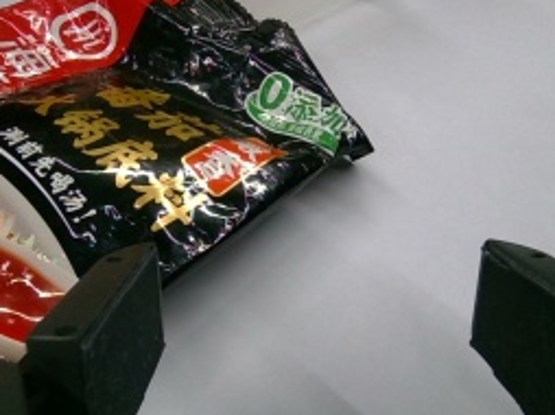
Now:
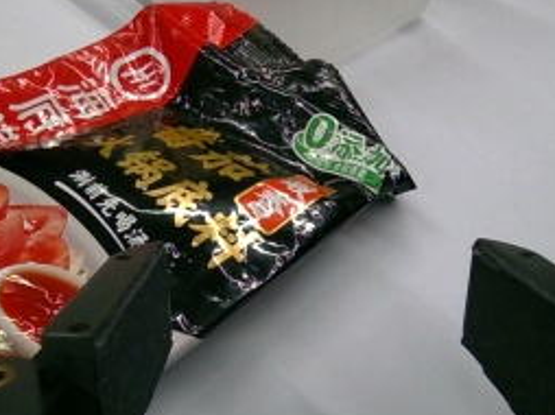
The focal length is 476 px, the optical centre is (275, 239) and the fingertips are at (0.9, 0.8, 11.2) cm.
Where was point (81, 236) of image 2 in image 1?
[12, 198]
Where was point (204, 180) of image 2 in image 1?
[149, 140]
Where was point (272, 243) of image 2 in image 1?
[221, 205]
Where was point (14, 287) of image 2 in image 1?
out of view
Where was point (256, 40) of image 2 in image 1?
out of view
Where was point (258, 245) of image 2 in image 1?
[207, 207]
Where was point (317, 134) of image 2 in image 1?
[272, 94]
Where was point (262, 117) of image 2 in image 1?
[214, 78]
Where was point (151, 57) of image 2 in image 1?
[96, 14]
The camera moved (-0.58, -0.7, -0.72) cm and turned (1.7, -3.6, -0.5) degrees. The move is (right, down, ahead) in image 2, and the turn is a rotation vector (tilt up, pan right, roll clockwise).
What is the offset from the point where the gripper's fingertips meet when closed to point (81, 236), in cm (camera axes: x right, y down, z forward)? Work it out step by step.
Same point in image 1: (12, 198)
Lens distortion: small
Without the rotation = (12, 198) rotated by (-1.7, 3.6, 0.5) degrees = (51, 211)
Shift in x = 51 - 81 = -30 px
Pixels from centre = 51 - 275 = -224 px
Depth = (focal length × move right - pixels from centre × move ahead) / shift = (476 × (-0.58) - (-224) × (-0.72)) / (-30) = (-276.08 - 161.28) / (-30) = -437.36 / (-30) = 14.6 cm
Right of the camera = (x - centre x) × depth / focal length = (81 - 275) × 14.6 / 476 = -6.0 cm
Down from the camera = (y - centre y) × depth / focal length = (236 - 239) × 14.6 / 476 = -0.1 cm
From the fingertips = (right, down, depth) - fingertips = (-6.0, -0.1, 14.6) - (0.9, 0.8, 11.2) = (-6.9, -0.9, 3.4) cm
Is that point where the fingertips would close? no
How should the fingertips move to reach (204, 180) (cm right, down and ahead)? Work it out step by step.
Same point in image 1: (149, 140)
Lens distortion: small
Without the rotation = (149, 140) rotated by (-1.7, 3.6, 0.5) degrees = (182, 155)
Shift in y = 155 - 180 = -25 px
Pixels from centre = 155 - 239 = -84 px
Depth = (focal length × move down - pixels from centre × move ahead) / shift = (476 × (-0.7) - (-84) × (-0.72)) / (-25) = (-333.2 - 60.48) / (-25) = -393.68 / (-25) = 15.7 cm
Right of the camera = (x - centre x) × depth / focal length = (204 - 275) × 15.7 / 476 = -2.3 cm
Down from the camera = (y - centre y) × depth / focal length = (180 - 239) × 15.7 / 476 = -1.9 cm
From the fingertips = (right, down, depth) - fingertips = (-2.3, -1.9, 15.7) - (0.9, 0.8, 11.2) = (-3.2, -2.7, 4.5) cm
Is that point where the fingertips would close? no
